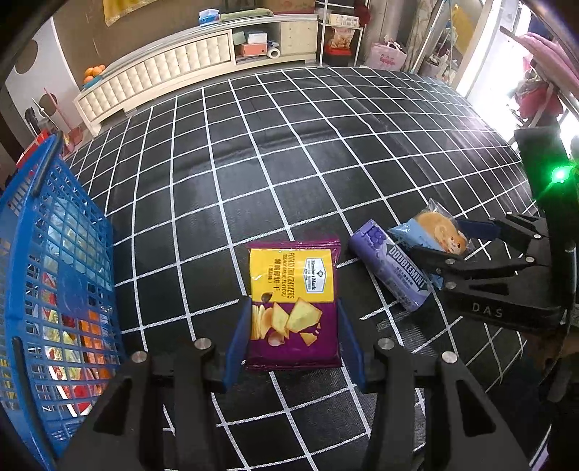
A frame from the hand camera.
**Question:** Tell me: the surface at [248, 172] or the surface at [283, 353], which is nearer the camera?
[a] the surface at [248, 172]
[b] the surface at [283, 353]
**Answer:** [b]

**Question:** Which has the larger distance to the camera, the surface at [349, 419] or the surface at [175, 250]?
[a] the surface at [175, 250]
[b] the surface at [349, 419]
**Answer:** [a]

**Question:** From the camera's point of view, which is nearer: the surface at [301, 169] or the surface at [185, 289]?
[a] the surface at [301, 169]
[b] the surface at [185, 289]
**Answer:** [b]

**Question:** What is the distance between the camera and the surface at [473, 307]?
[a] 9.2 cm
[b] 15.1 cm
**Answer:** [a]

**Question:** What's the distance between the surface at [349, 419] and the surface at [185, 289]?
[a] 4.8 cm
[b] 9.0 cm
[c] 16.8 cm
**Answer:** [c]

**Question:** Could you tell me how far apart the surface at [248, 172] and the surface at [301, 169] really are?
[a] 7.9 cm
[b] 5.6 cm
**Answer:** [b]

